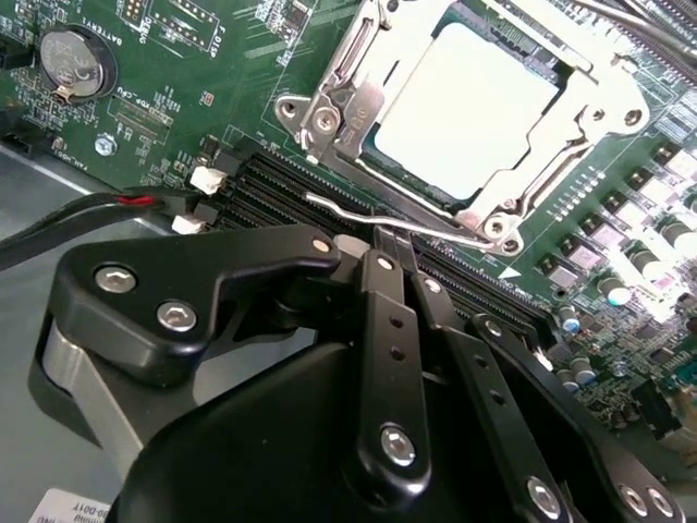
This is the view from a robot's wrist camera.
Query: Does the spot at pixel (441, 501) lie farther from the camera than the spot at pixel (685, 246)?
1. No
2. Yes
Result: 1
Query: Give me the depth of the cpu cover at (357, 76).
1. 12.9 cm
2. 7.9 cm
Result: 1
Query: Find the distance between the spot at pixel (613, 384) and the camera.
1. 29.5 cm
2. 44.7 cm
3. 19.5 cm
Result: 3
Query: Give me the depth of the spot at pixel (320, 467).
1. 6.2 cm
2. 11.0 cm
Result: 1
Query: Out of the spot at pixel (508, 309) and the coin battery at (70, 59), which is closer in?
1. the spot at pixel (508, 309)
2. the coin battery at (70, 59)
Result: 2
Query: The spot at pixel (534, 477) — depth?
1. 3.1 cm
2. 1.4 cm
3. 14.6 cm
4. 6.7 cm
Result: 4
